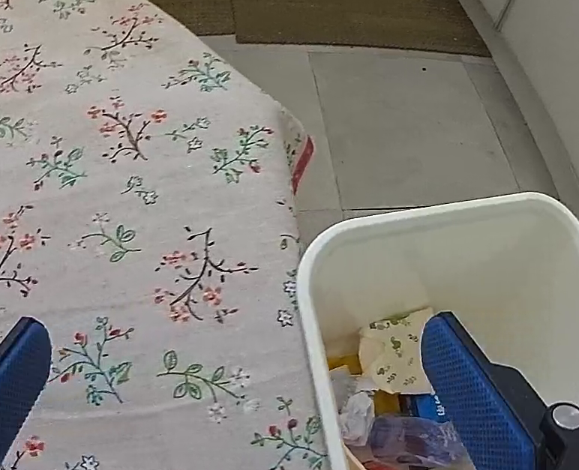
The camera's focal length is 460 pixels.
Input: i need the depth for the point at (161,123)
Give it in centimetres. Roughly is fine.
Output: It's roughly 29 centimetres from the lens.
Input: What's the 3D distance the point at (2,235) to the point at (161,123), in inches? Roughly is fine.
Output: Just about 5 inches.
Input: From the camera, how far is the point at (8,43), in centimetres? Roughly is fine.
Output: That's 30 centimetres.
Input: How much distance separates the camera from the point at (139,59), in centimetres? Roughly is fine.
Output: I'd say 33 centimetres.
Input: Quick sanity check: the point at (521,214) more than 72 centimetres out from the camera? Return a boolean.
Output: false
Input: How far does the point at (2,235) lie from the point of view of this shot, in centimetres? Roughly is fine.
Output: It's roughly 24 centimetres from the lens.
